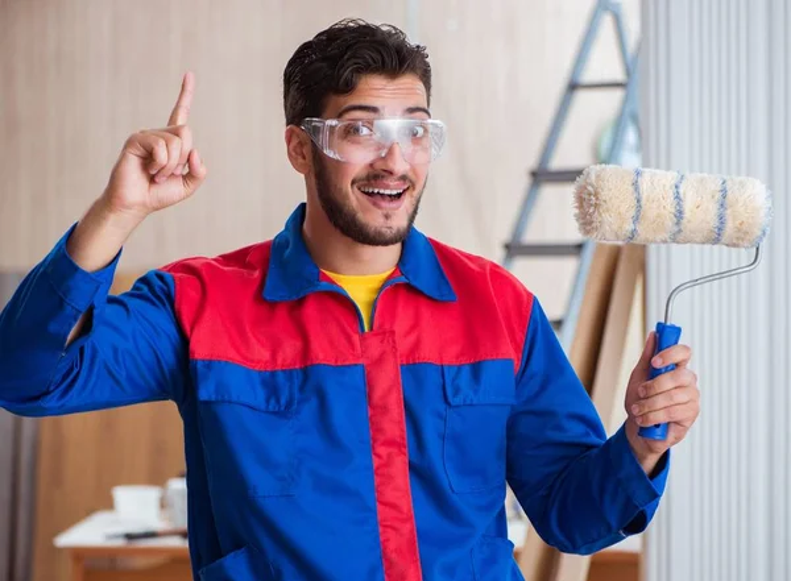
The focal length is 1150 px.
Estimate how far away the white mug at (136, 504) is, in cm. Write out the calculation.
Edge pixels: (113, 504), (161, 504)
Real size: about 18.0 cm
Size in pixels = 161 - 113 = 48 px
Depth = focal length * real size / size in pixels = 1150 * 18.0 / 48 = 431.2 cm
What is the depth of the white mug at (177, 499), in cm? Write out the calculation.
Edge pixels: (175, 477), (175, 528)
Real size: about 17.6 cm
Size in pixels = 528 - 477 = 51 px
Depth = focal length * real size / size in pixels = 1150 * 17.6 / 51 = 396.9 cm
